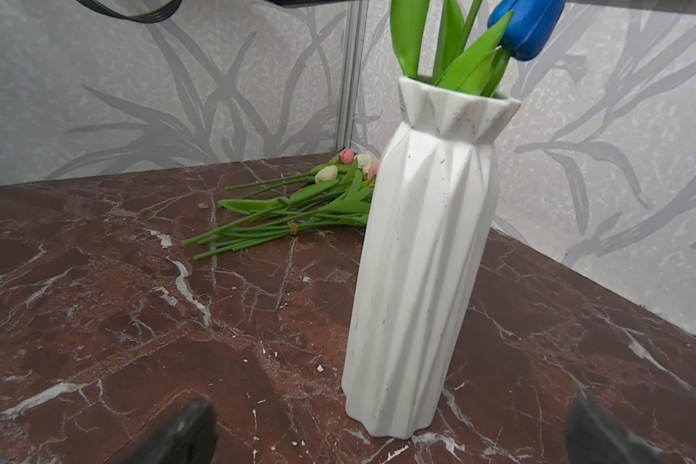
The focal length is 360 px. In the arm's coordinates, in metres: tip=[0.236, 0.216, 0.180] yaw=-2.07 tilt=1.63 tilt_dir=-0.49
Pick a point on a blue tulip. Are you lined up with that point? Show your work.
Blue tulip: pixel (536, 1)
Spot straight below the gripper: below the picture
Offset right in the picture ≈ 0.063 m
Offset up in the picture ≈ 0.144 m
Picture right, in the arm's axes = (cos(yaw), sin(yaw)) = (cos(-2.07), sin(-2.07)) = (-0.479, -0.878)
Picture up, in the arm's axes = (-sin(yaw), cos(yaw)) = (0.878, -0.479)
Move = offset right × picture right + offset up × picture up = 0.063 × (-0.479, -0.878) + 0.144 × (0.878, -0.479) = (0.096, -0.124) m
Goal = tip + move = (0.236, 0.216) + (0.096, -0.124) = (0.332, 0.092) m
Distance to move = √(0.096² + (-0.124)²) = 0.157 m
Lined up (within 0.02 m)? 0.157 ≥ 0.02, so no
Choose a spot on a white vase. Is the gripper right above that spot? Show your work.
White vase: pixel (436, 186)
Spot straight below the gripper: below the picture
Offset right in the picture ≈ 0.027 m
Offset up in the picture ≈ 0.120 m
Picture right, in the arm's axes = (cos(yaw), sin(yaw)) = (cos(-2.07), sin(-2.07)) = (-0.479, -0.878)
Picture up, in the arm's axes = (-sin(yaw), cos(yaw)) = (0.878, -0.479)
Move = offset right × picture right + offset up × picture up = 0.027 × (-0.479, -0.878) + 0.120 × (0.878, -0.479) = (0.092, -0.081) m
Goal = tip + move = (0.236, 0.216) + (0.092, -0.081) = (0.328, 0.135) m
Distance to move = √(0.092² + (-0.081)²) = 0.123 m
Lined up (within 0.02 m)? 0.123 ≥ 0.02, so no
